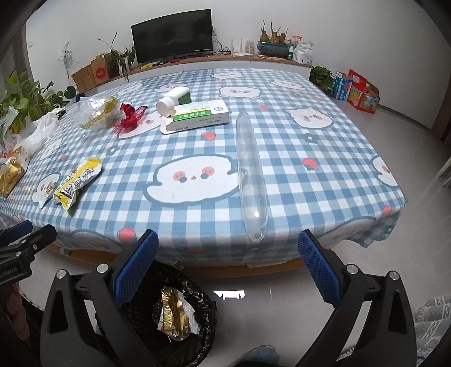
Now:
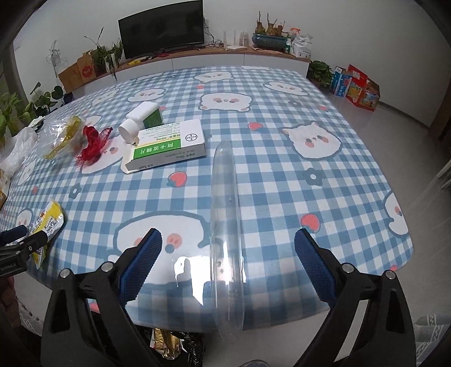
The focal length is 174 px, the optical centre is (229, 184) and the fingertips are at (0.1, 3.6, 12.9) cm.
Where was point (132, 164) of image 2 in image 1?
[172, 125]
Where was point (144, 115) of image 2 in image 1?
[179, 95]
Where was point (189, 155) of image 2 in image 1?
[217, 121]
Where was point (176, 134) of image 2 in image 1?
[206, 107]
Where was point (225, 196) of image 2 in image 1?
[246, 145]
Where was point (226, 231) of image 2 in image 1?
[248, 164]
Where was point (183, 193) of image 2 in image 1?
[214, 143]
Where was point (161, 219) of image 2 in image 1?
[197, 159]
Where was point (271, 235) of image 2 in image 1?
[281, 167]
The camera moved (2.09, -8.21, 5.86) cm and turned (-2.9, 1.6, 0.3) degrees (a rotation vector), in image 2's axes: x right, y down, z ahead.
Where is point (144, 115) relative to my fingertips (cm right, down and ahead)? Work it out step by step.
In image 1: (179, 95)
Lens distortion: too large to triangulate
Depth by eye ≈ 22.1 cm
Right of the camera ≈ -12.7 cm
Down from the camera ≈ -10.1 cm
Offset = (right, down, depth) − fingertips = (-12.7, -10.1, 22.1) − (0.1, 3.6, 12.9) = (-12.8, -13.7, 9.2) cm
Between the fingers? no
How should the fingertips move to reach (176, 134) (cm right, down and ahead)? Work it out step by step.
In image 1: (206, 107)
Lens distortion: too large to triangulate
Depth by eye ≈ 21.2 cm
Right of the camera ≈ -6.9 cm
Down from the camera ≈ -6.5 cm
Offset = (right, down, depth) − fingertips = (-6.9, -6.5, 21.2) − (0.1, 3.6, 12.9) = (-7.0, -10.1, 8.3) cm
Between the fingers? no
